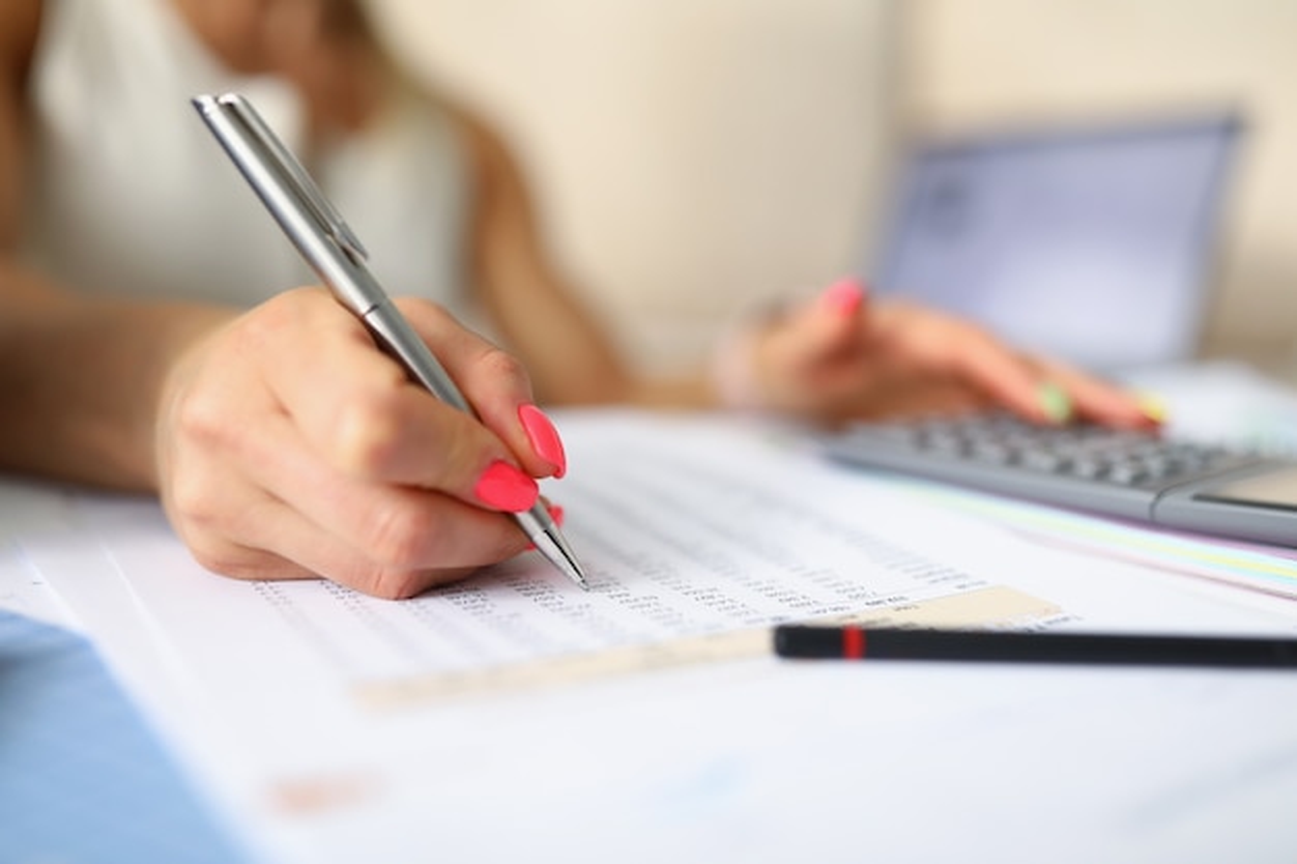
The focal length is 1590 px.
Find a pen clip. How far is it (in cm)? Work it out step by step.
Location: (295, 177)
Edges: (228, 94), (363, 260)
Size in the image = √((363 - 228)² + (260 - 94)²) = 214 px
Actual size ≈ 4.5 cm
Depth = focal length · actual size / size in the image = 1590 · 4.5 / 214 = 33.4 cm
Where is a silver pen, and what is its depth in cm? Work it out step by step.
Location: (347, 272)
Edges: (214, 98), (587, 587)
Size in the image = √((587 - 214)² + (587 - 98)²) = 615 px
Actual size ≈ 12.7 cm
Depth = focal length · actual size / size in the image = 1590 · 12.7 / 615 = 32.8 cm
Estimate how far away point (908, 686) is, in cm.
29.3
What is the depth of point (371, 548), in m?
0.321
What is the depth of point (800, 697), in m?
0.288
